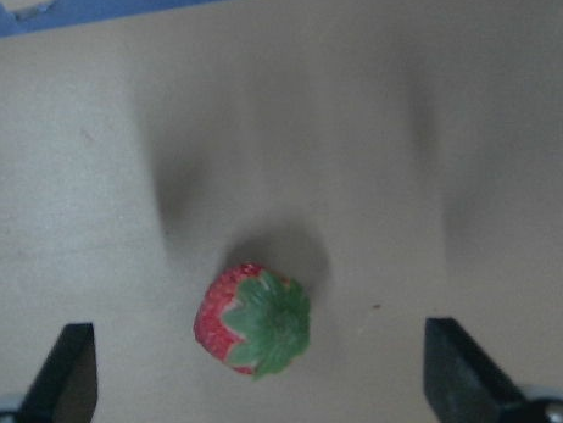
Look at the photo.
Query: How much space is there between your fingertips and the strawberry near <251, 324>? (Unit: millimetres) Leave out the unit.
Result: 6
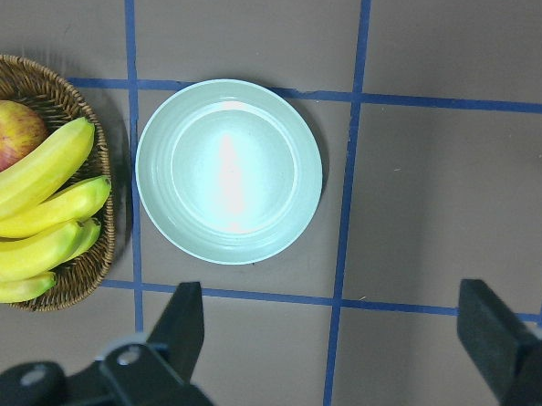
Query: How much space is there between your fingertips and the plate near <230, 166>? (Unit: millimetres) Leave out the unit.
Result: 319
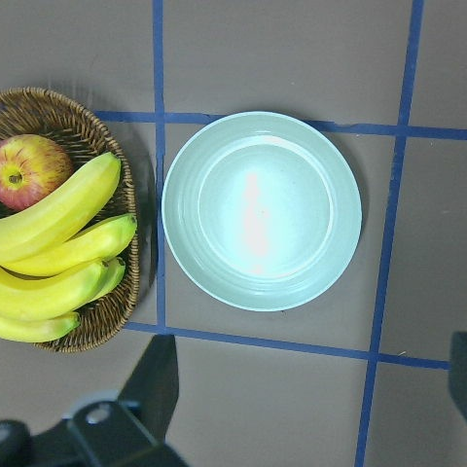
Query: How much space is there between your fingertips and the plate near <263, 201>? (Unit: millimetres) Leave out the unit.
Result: 304
